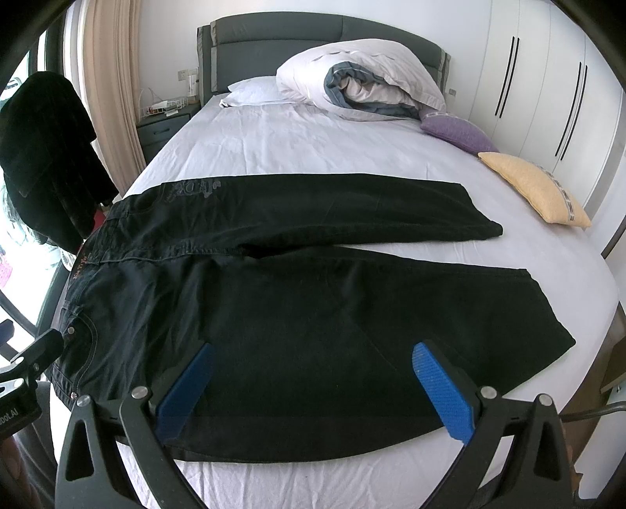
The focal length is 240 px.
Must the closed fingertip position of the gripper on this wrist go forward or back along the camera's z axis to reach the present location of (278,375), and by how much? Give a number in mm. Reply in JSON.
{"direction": "forward", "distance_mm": 55}

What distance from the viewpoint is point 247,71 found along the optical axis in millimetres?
1286

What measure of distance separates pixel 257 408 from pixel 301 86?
3.906 feet

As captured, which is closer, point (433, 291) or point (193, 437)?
point (193, 437)

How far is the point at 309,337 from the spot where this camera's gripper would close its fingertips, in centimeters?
8.4

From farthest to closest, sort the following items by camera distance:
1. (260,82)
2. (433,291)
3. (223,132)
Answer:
(260,82)
(223,132)
(433,291)

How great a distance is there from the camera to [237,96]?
43.61 inches

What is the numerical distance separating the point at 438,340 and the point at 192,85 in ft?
6.925

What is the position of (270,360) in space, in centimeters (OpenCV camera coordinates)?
(-3.5, 7.5, 19.2)

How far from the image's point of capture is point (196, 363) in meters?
0.090

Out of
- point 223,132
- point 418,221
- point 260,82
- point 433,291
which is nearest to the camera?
point 433,291

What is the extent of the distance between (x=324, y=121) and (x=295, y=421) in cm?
93.1

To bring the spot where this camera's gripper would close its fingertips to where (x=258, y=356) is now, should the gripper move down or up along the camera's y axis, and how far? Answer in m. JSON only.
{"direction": "down", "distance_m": 0.036}

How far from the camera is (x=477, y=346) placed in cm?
21.5

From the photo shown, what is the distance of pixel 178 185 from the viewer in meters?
0.342

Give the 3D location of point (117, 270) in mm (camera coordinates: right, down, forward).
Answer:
(-244, -1, 230)

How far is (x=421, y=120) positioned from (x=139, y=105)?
2.001m

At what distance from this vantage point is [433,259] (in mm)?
310

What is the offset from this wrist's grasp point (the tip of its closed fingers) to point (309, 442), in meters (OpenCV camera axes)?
(-0.003, 0.093, 0.020)

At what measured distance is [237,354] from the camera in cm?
19.2

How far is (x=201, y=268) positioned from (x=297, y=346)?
13.8 centimetres

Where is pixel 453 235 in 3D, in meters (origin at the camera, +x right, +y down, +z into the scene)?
(0.234, -0.059, 0.348)

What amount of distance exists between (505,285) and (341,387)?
304 mm

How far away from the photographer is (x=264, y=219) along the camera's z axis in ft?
1.016

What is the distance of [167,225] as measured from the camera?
0.285m

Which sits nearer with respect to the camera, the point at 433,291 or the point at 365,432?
the point at 365,432
